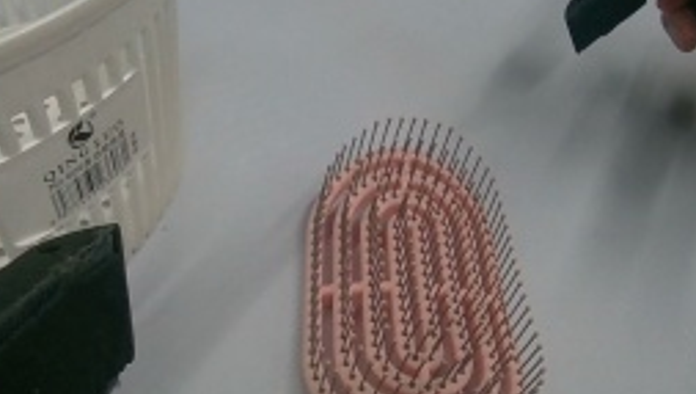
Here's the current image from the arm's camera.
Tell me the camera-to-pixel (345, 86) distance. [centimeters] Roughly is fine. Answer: 30
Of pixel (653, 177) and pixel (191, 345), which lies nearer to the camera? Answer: pixel (191, 345)
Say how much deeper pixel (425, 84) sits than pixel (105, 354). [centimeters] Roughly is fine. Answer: 23
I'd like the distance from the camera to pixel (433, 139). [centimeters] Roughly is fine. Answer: 28
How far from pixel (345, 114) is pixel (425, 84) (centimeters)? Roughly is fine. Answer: 5
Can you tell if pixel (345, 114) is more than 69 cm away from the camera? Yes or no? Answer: No.
